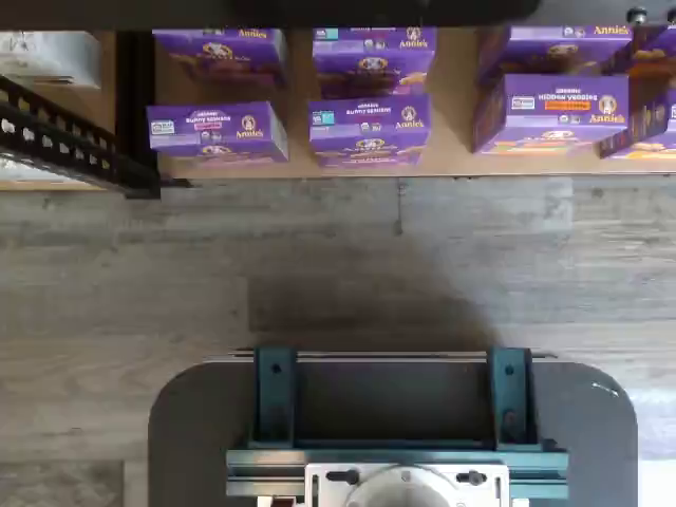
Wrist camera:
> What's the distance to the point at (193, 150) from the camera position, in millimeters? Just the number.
770
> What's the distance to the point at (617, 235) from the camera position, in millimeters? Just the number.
1004
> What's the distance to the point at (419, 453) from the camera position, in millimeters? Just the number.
603
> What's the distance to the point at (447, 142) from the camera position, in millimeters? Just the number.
934
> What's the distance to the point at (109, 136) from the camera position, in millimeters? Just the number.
795
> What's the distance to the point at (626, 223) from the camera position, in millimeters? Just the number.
1003
